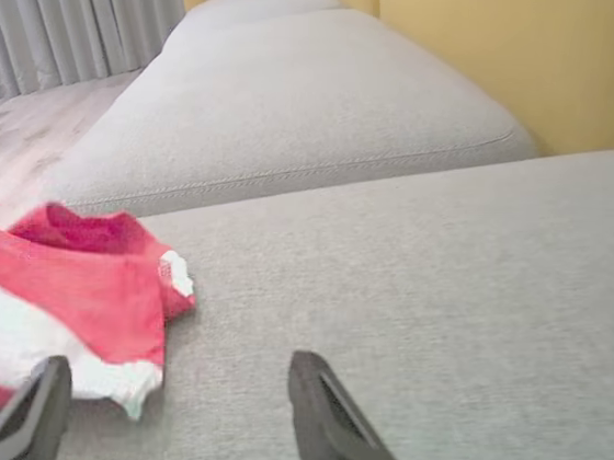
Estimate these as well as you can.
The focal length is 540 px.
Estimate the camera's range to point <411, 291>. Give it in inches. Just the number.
10.4

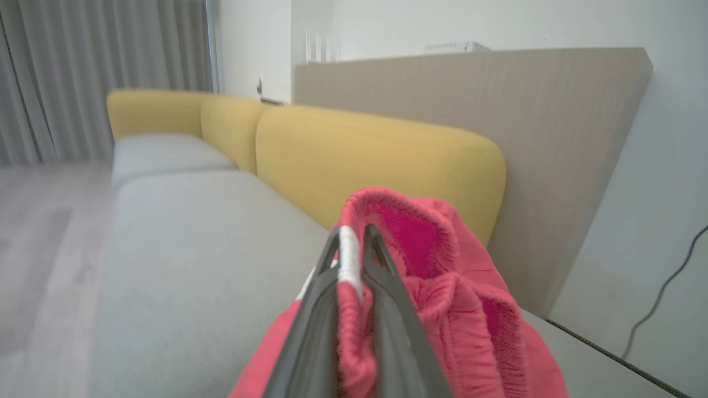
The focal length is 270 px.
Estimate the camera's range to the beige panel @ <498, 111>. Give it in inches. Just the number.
29.6

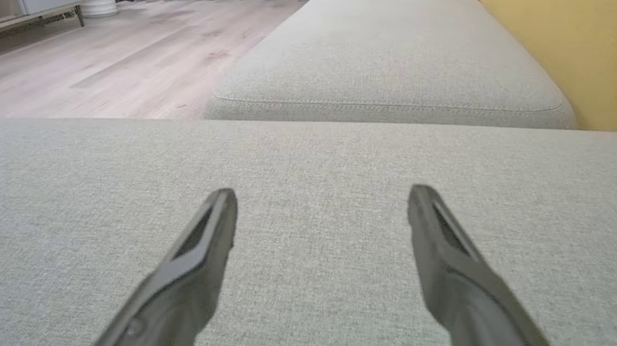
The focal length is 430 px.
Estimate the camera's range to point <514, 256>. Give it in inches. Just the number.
9.6

